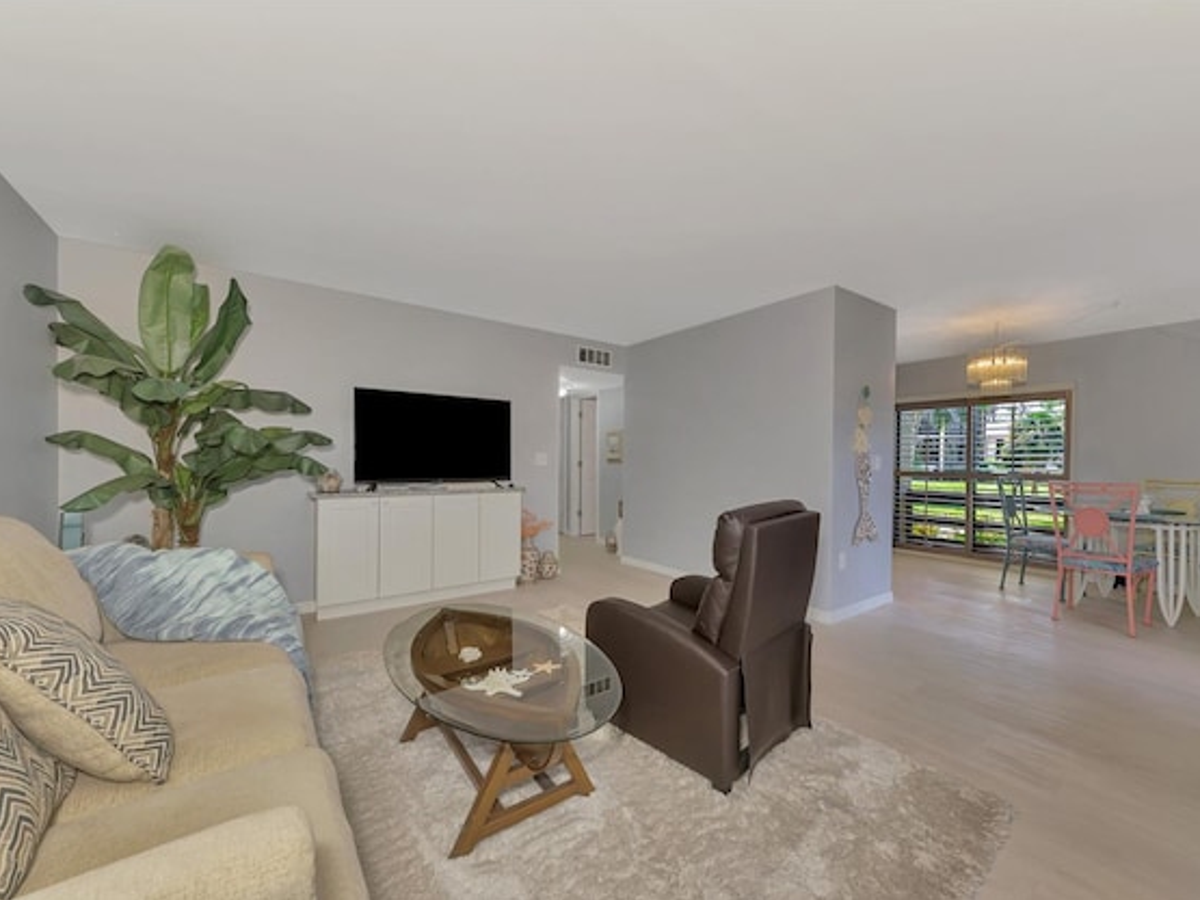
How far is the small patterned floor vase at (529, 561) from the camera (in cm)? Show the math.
Endpoints: (530, 540), (529, 583)
Real size ≈ 39.4 cm
Apparent size = √((530 − 529)² + (583 − 540)²) = 43 px
Focal length ≈ 510 px
Distance from the camera = focal length × real size / apparent size = 510 × 39.4 / 43 = 467.3 cm
